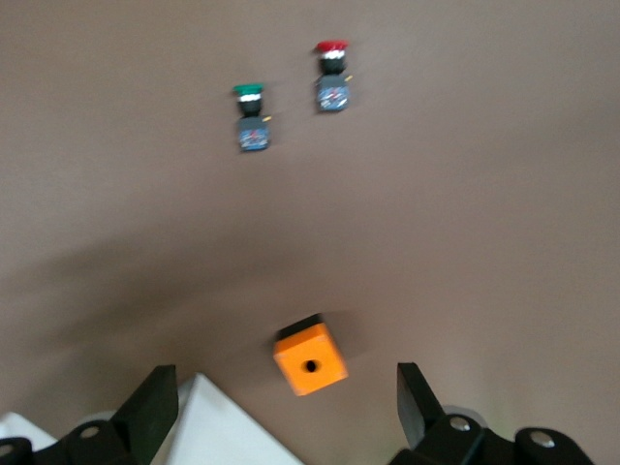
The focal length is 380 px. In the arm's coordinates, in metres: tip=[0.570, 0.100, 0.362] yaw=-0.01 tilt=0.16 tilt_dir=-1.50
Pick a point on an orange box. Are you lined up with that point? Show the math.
Orange box: pixel (306, 354)
Spot straight below the gripper: (298, 205)
Error right in the image ≈ 0.009 m
Error up in the image ≈ -0.196 m
Image right, in the arm's axes = (cos(yaw), sin(yaw)) = (cos(-0.01), sin(-0.01)) = (1.000, -0.010)
Image up, in the arm's axes = (-sin(yaw), cos(yaw)) = (0.010, 1.000)
Move = error right * image right + error up * image up = 0.009 * (1.000, -0.010) + (-0.196) * (0.010, 1.000) = (0.007, -0.196) m
New position = tip + move = (0.570, 0.100) + (0.007, -0.196) = (0.577, -0.096) m
Distance to move = sqrt(0.007^2 + (-0.196)^2) = 0.196 m
Lined up (within 0.02 m)? 0.196 >= 0.02, so no
